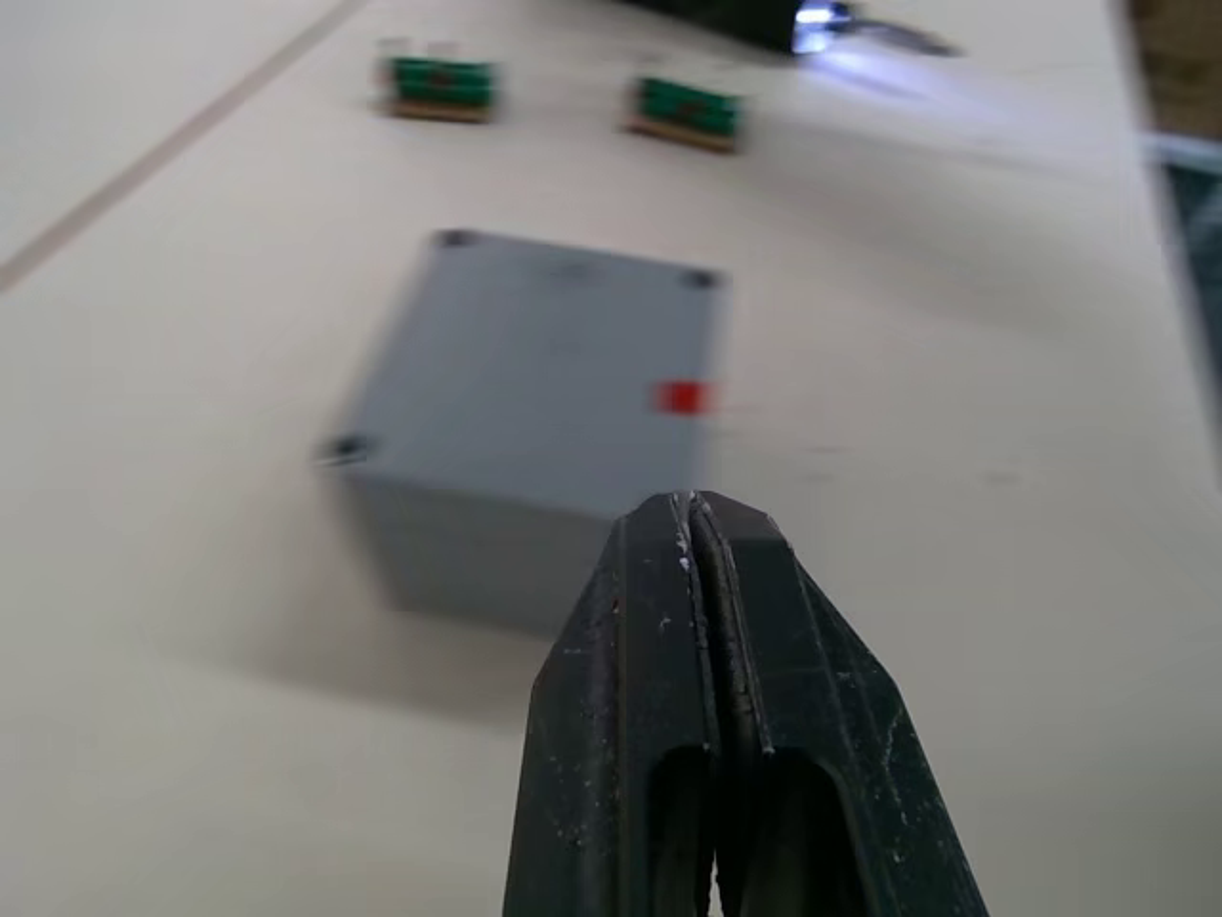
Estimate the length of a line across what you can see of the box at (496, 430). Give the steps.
Actual span ≈ 6.9 cm
Endpoints: (352, 407), (697, 462)
Apparent span = √((697 - 352)² + (462 - 407)²) = 349 px
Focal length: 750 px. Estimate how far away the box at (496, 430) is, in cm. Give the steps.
Depth = focal length · actual span / apparent span = 750 · 6.9 / 349 = 14.8 cm
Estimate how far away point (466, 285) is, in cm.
17.3
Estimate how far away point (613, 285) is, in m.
0.176
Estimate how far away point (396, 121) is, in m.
0.307
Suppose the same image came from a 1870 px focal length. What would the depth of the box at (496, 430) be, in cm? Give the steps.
Depth = focal length · actual span / apparent span = 1870 · 6.9 / 349 = 37.0 cm
